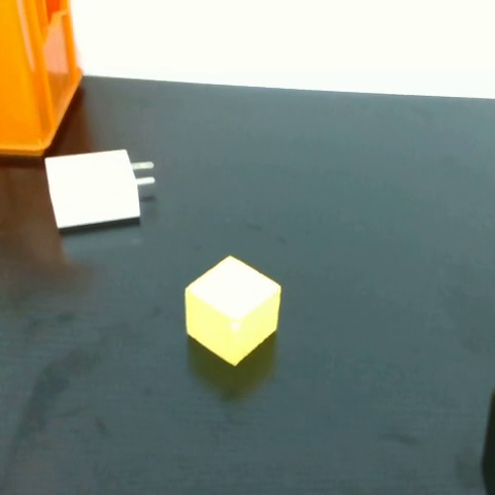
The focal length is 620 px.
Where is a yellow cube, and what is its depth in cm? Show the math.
Pixel: (231, 301)
Edges: (205, 347), (256, 270)
Size in pixels = sqrt((256 - 205)**2 + (347 - 270)**2) = 92 px
Real size ~ 4.9 cm
Depth = focal length * real size / size in pixels = 620 * 4.9 / 92 = 33.0 cm
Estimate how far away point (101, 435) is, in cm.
29.4
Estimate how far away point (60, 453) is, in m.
0.28
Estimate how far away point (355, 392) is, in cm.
32.4
